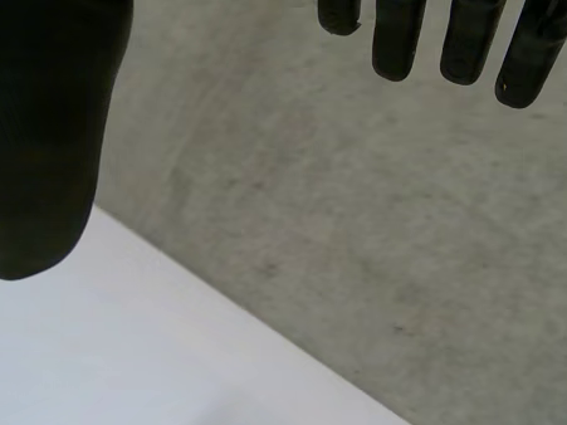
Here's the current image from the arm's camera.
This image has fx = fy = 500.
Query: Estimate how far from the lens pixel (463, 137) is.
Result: 63.3 cm
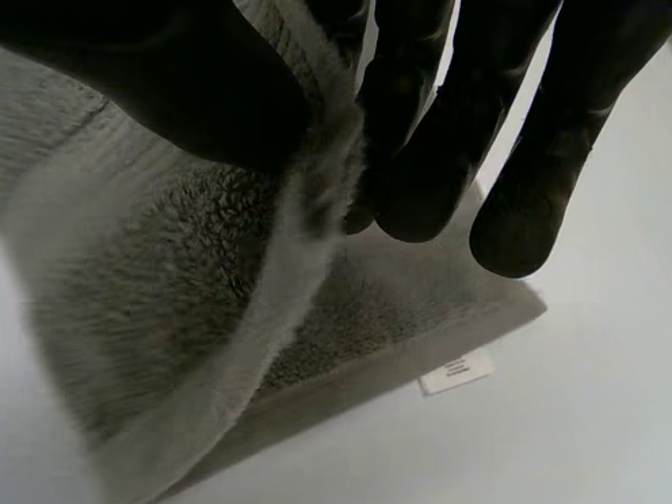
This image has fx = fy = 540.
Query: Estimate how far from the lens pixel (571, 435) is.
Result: 32.0 cm
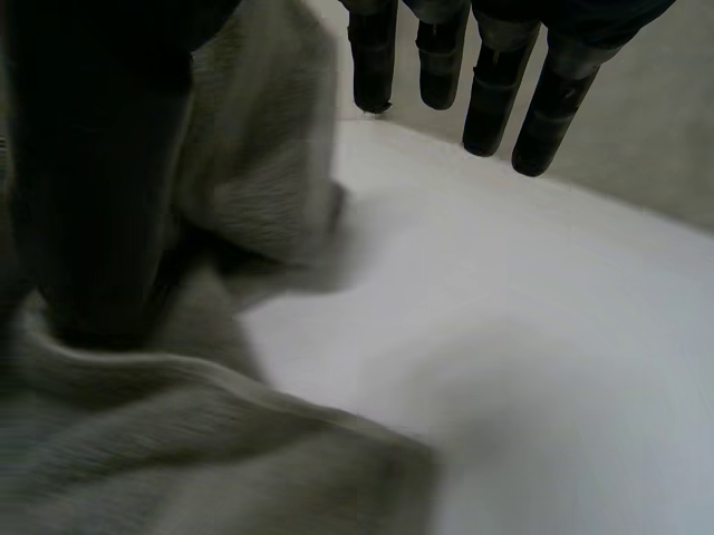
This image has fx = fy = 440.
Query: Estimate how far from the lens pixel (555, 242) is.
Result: 48.2 cm
